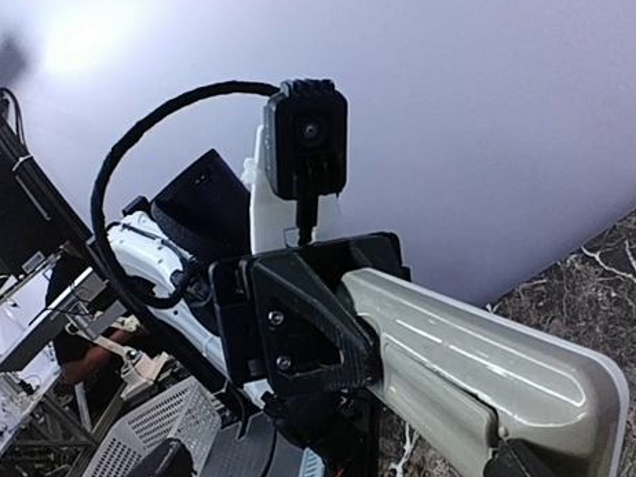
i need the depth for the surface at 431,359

Measured from the camera, the surface at 431,359 is 4.9 inches away.

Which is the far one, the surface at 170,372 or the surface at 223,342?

Comparing how far the surface at 170,372 and the surface at 223,342 are from the camera, the farther is the surface at 170,372.

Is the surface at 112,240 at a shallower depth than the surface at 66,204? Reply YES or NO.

YES.

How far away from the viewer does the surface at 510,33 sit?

The surface at 510,33 lies at roughly 21.5 inches from the camera.

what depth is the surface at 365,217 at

The surface at 365,217 lies at roughly 26.2 inches from the camera.

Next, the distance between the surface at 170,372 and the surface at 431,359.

The segment joining the surface at 170,372 and the surface at 431,359 has a length of 50.6 inches.

